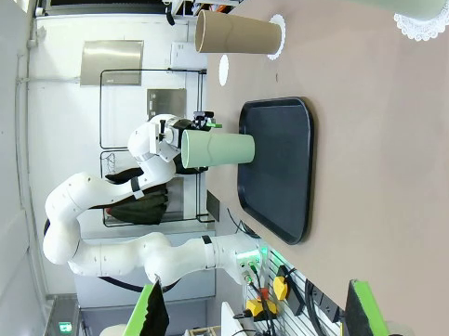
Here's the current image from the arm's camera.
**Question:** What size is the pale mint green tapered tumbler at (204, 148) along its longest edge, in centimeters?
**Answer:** 16.5 cm

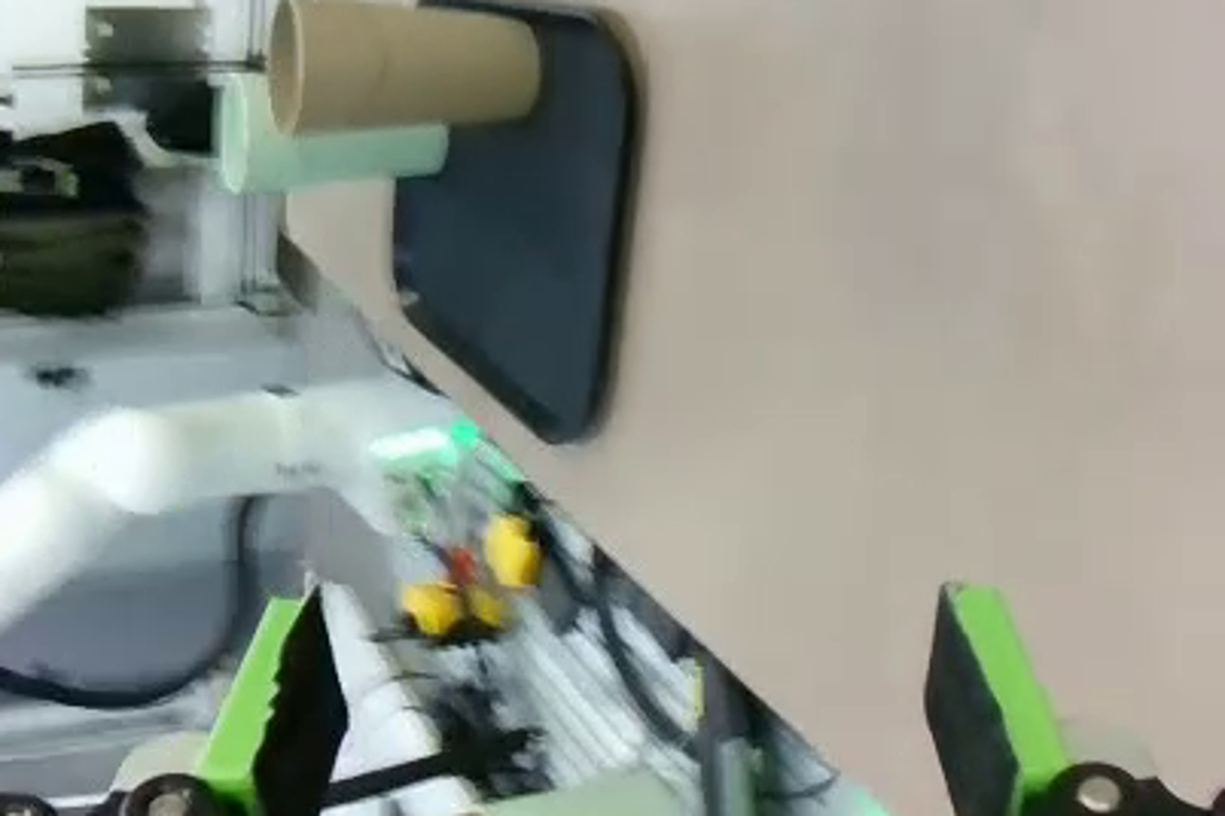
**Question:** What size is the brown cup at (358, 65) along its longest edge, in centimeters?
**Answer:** 16.8 cm

